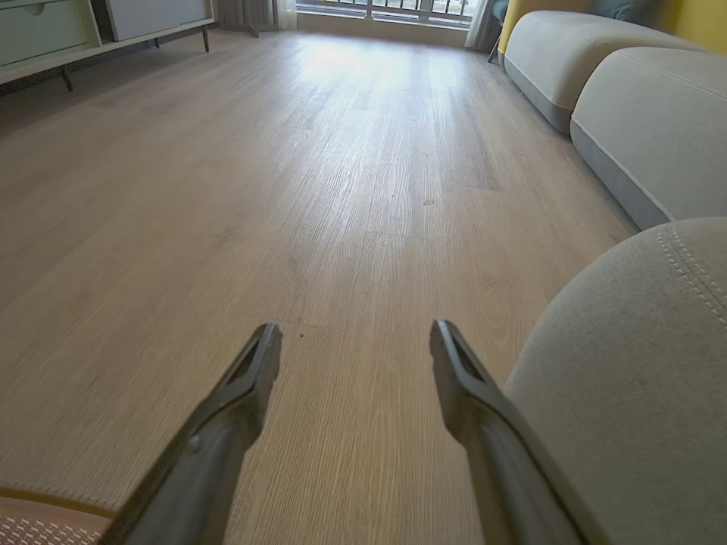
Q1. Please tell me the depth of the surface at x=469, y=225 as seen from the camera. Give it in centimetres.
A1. 90.2 centimetres

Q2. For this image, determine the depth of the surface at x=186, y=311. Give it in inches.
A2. 24.4 inches

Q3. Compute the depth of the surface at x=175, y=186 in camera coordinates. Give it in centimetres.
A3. 94.3 centimetres

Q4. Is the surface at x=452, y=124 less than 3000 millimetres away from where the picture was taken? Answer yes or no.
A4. yes

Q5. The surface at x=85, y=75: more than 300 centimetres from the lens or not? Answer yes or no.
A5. no

